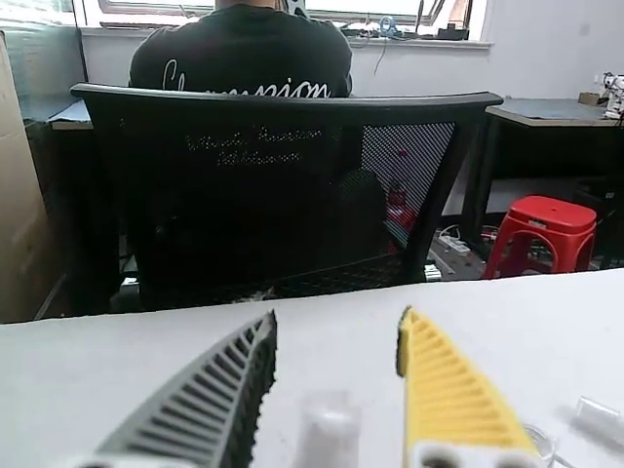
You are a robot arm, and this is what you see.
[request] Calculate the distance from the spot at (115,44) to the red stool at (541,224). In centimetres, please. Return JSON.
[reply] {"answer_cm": 159.0}
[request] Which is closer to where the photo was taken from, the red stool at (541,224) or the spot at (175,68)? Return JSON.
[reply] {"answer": "spot at (175,68)"}
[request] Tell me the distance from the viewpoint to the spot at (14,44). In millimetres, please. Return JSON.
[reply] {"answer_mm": 1080}
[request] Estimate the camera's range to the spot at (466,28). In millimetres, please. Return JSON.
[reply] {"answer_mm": 1754}
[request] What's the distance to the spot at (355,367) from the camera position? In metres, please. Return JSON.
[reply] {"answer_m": 0.367}
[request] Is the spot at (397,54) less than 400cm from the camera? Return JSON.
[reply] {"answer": true}
